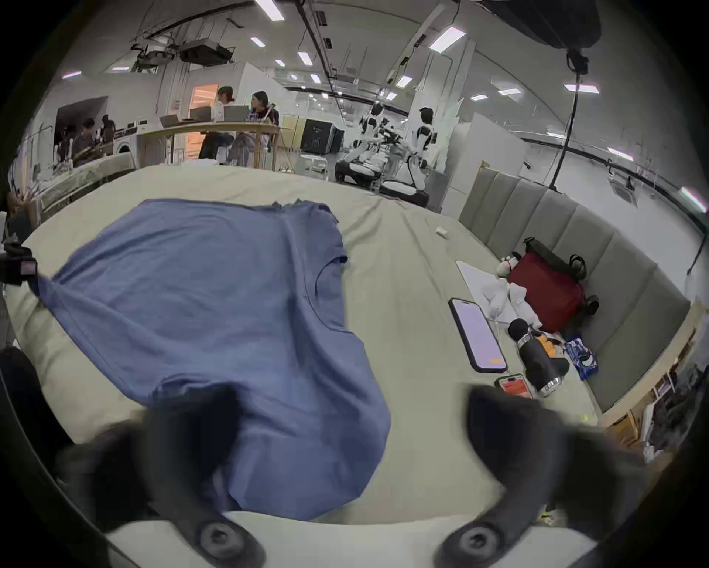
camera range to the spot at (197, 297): 229 mm
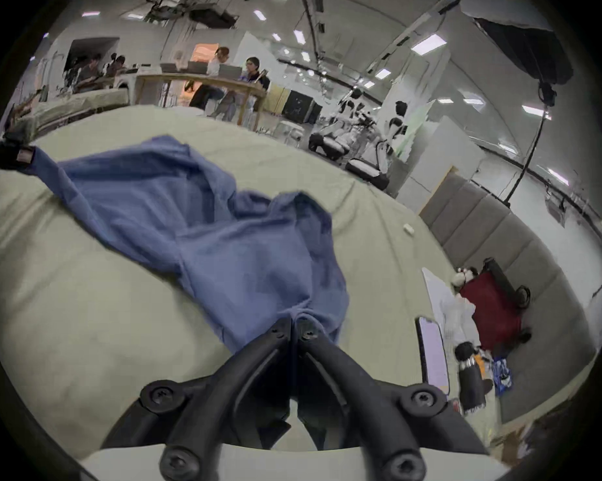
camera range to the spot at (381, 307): 277 mm
